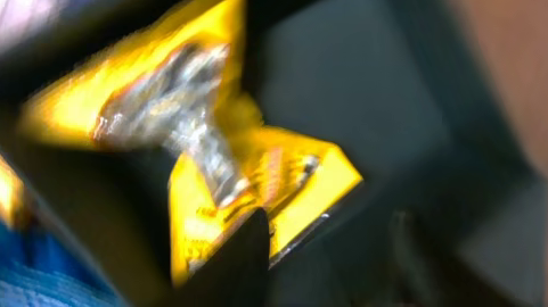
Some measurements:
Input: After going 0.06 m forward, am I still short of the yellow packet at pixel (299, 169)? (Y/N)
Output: Y.
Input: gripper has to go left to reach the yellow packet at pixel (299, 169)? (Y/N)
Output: Y.
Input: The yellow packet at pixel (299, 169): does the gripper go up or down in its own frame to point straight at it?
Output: Down.
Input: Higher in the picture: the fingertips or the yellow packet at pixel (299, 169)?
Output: The yellow packet at pixel (299, 169).
